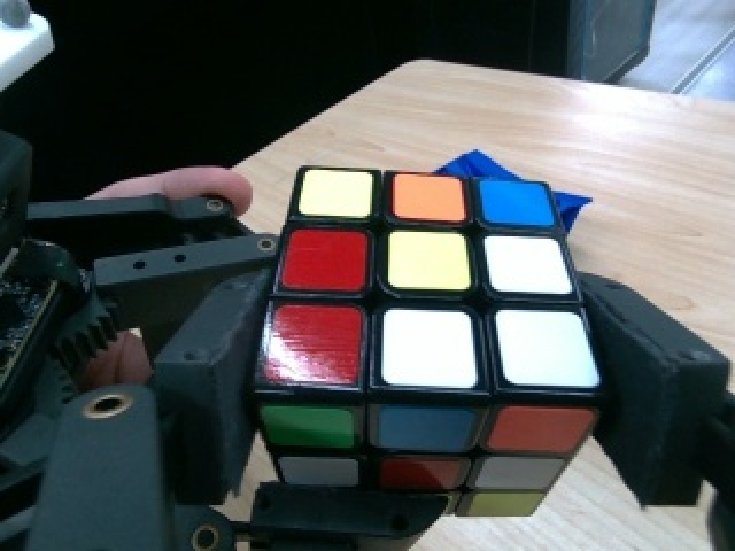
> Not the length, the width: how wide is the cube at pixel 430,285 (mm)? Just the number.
52
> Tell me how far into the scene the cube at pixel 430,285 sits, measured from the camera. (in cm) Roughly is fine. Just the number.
8
